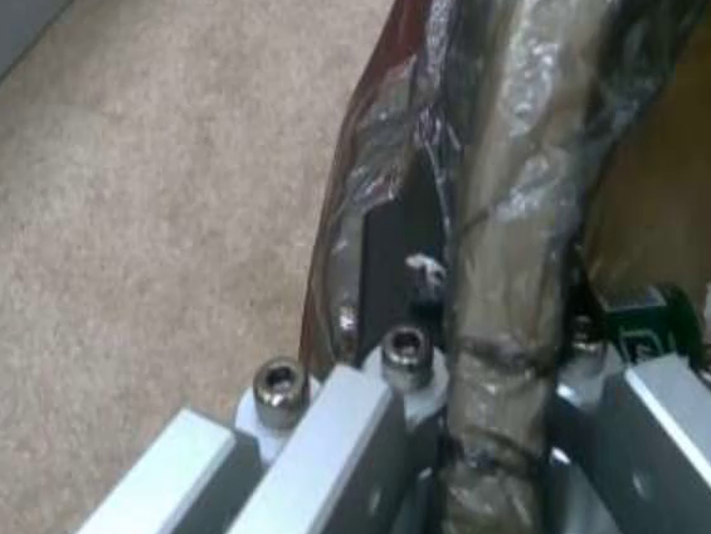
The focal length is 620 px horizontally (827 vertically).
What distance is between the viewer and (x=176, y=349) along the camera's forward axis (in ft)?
1.36

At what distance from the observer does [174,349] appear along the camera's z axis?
1.365ft

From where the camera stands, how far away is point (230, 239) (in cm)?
45.5

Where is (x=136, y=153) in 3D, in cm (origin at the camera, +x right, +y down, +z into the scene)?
(-17.5, -6.9, 48.7)

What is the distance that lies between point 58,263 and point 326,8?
0.29 m

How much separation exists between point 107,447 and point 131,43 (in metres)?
0.28

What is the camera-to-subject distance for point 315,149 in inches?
19.39

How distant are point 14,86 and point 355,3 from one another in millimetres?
307

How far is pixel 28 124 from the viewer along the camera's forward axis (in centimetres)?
49.4

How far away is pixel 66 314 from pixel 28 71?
19.8 cm

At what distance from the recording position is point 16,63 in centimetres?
52.2

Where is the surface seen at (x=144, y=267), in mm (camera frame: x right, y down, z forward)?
(-151, 0, 441)

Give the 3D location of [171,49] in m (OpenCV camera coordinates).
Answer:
(-0.165, -0.147, 0.541)

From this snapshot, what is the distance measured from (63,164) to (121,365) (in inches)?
5.87

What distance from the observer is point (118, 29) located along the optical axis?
21.61 inches

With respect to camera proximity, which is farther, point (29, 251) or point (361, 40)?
point (361, 40)

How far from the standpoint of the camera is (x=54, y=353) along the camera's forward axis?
1.347 feet

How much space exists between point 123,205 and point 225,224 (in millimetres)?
79

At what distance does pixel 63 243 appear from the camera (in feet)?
1.47
